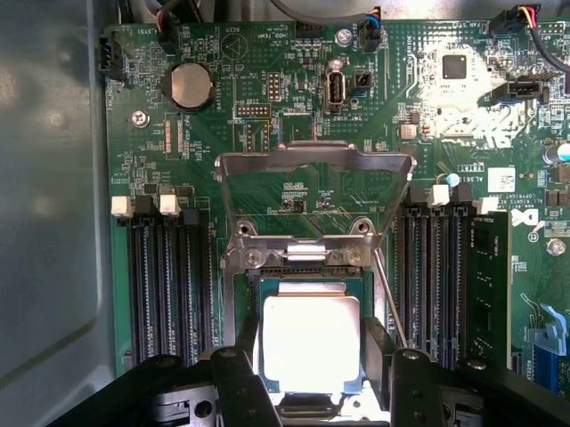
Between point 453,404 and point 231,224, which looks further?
point 231,224

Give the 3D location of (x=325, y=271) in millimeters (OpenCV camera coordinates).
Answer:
(19, 25, 160)

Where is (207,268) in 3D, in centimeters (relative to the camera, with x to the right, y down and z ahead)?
(-3.6, 2.4, 16.3)

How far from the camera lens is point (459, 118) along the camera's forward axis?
163 millimetres

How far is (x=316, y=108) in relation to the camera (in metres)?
0.163

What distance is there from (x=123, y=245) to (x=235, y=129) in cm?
7.5

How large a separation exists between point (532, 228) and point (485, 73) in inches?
3.02

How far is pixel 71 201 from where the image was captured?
0.139 metres

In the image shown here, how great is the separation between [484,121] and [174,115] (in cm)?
14.5

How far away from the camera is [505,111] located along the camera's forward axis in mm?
163

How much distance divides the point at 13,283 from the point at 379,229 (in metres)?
0.142

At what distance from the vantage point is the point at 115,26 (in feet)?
0.527

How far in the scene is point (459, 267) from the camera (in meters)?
0.162

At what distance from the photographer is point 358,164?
108 mm

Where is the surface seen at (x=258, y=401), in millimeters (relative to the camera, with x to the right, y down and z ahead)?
(-6, 41, 78)

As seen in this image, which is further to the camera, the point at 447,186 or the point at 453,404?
the point at 447,186

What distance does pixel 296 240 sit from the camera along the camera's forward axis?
6.34 inches

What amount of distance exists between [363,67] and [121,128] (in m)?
0.116

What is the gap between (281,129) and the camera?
0.535 ft

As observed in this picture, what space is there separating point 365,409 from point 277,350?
0.065 meters
